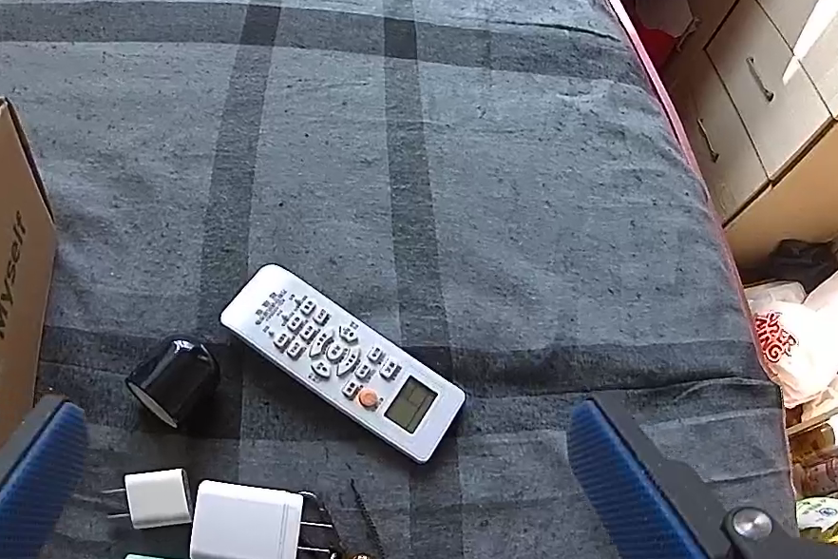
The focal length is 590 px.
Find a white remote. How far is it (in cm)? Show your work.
Location: (345, 362)
Edges: (241, 291), (445, 431)
Size in the image = sqrt((445 - 241)**2 + (431 - 291)**2) = 247 px
Actual size ~ 13.4 cm
Distance = focal length * actual size / size in the image = 590 * 13.4 / 247 = 32.0 cm
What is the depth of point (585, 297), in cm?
35.3
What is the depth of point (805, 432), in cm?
80.9
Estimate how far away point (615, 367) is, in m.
0.321
